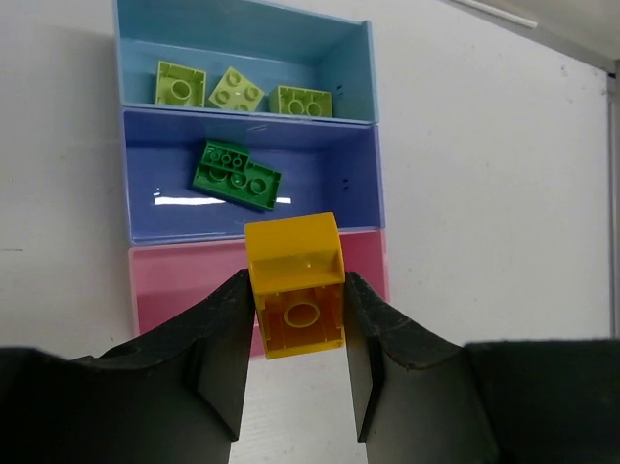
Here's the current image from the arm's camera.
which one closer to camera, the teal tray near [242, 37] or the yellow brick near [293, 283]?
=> the yellow brick
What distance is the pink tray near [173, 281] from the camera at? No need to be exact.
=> approx. 275 mm
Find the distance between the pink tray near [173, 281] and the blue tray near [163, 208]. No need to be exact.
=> approx. 53 mm
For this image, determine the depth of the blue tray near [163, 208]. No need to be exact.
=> approx. 274 mm
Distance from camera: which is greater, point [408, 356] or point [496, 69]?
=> point [496, 69]
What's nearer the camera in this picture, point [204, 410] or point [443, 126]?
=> point [204, 410]
